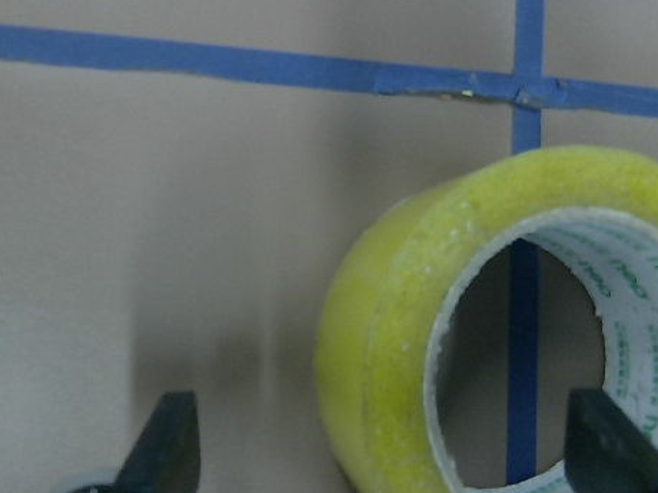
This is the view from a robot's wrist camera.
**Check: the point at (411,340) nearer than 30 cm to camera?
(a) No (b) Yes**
b

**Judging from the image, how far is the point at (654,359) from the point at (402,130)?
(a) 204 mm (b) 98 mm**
b

